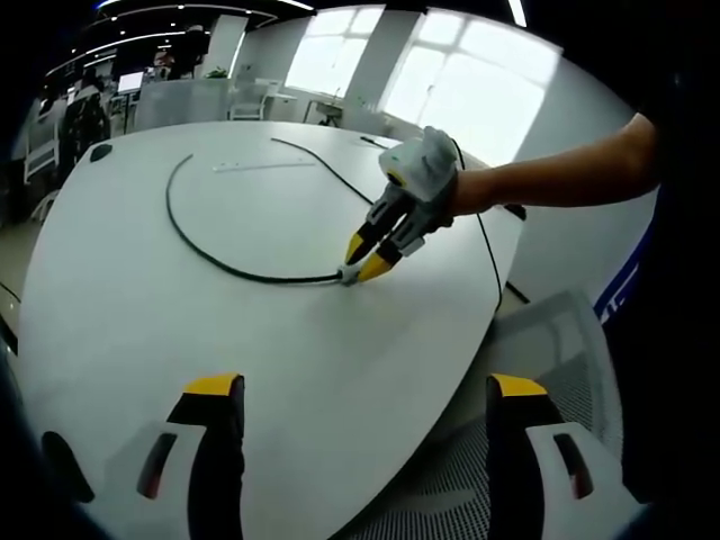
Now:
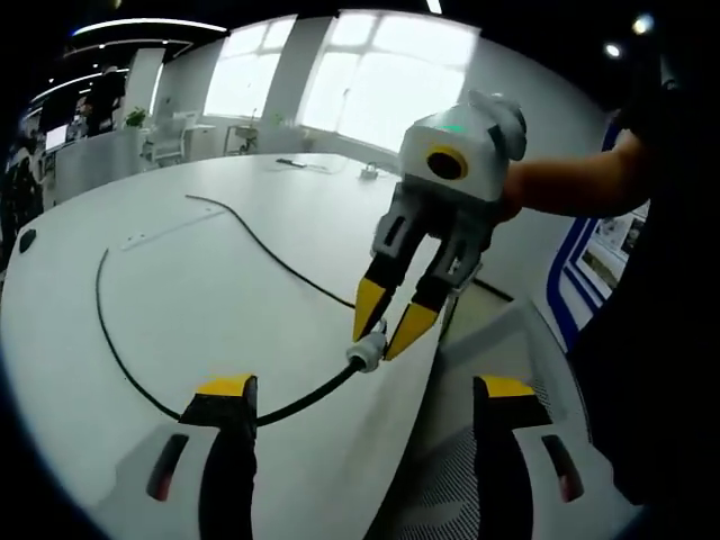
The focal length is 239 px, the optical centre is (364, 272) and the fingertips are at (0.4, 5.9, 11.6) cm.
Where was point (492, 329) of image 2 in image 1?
[541, 307]
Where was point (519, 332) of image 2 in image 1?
[567, 313]
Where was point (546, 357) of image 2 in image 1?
[589, 335]
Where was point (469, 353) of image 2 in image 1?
[518, 327]
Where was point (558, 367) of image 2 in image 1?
[598, 342]
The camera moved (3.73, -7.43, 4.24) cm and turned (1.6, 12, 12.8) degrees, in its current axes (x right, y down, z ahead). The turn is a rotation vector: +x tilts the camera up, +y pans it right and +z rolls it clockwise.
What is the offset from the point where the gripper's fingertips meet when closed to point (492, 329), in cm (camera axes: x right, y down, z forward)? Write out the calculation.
Same point in image 1: (541, 307)
Lens distortion: too large to triangulate
Depth ≈ 30.3 cm
Right of the camera ≈ 18.5 cm
Down from the camera ≈ 8.2 cm
Offset = (right, down, depth) - fingertips = (18.5, 8.2, 30.3) - (0.4, 5.9, 11.6) = (18.1, 2.3, 18.7) cm
Between the fingers? no
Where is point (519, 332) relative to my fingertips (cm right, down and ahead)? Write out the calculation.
Same point in image 1: (567, 313)
Lens distortion: too large to triangulate
Depth ≈ 26.4 cm
Right of the camera ≈ 20.8 cm
Down from the camera ≈ 8.0 cm
Offset = (right, down, depth) - fingertips = (20.8, 8.0, 26.4) - (0.4, 5.9, 11.6) = (20.4, 2.1, 14.8) cm
Between the fingers? no
